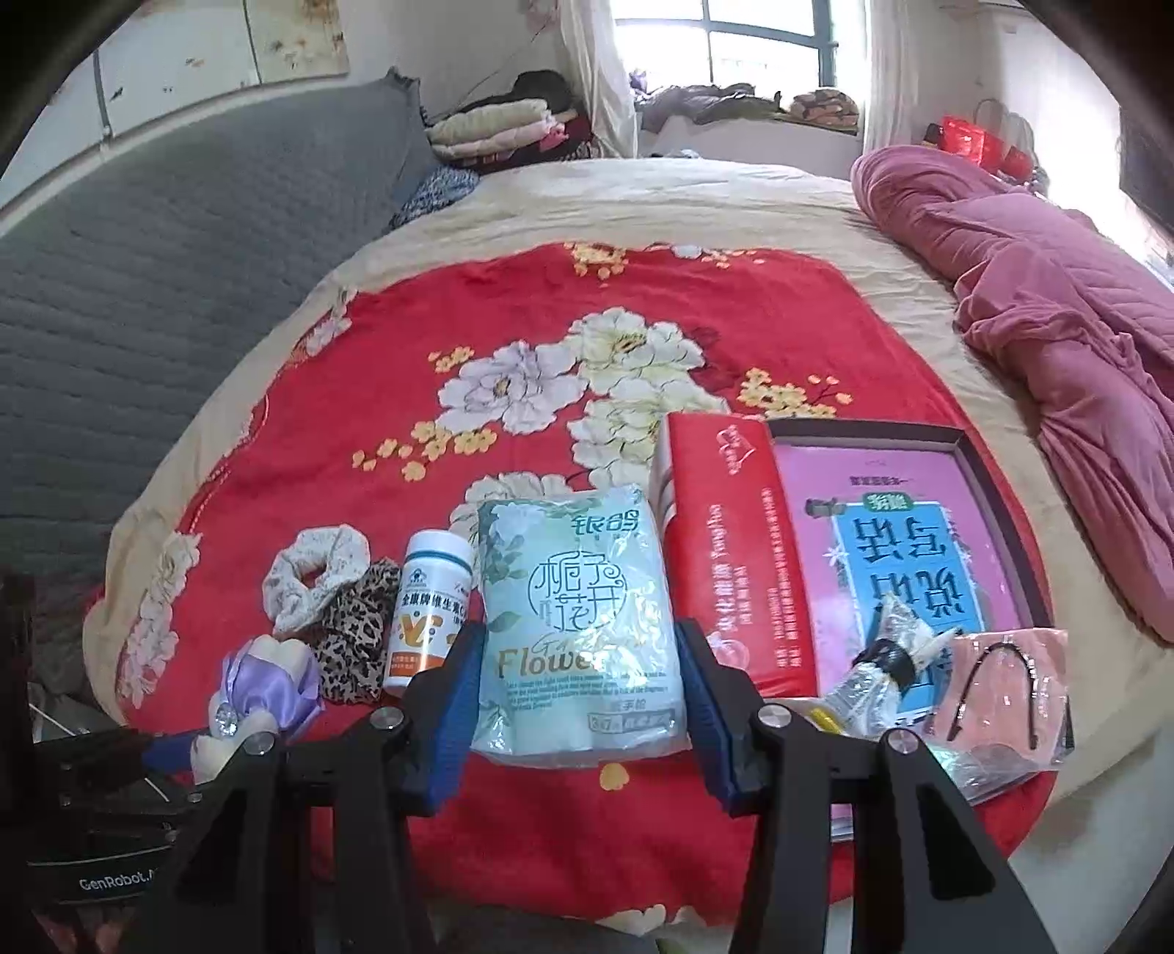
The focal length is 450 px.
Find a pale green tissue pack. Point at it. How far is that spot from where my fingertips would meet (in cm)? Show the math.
Where the fingertips would meet: at (586, 637), depth ≈ 12.9 cm
Pale green tissue pack: at (580, 617), depth ≈ 10.7 cm
Ahead = object depth - fingertip depth = 10.7 - 12.9 = -2.2 cm
Right of the fingertips ≈ -0.2 cm
Down from the fingertips ≈ -1.1 cm
Straight-line distance = √(ahead² + right² + down²) = √((-2.2)² + (-0.2)² + (-1.1)²) = 2.5 cm
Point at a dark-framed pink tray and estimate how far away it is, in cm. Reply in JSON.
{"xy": [894, 536], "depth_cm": 28.6}
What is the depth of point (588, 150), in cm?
147.3
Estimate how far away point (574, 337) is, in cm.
48.7
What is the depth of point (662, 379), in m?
0.429
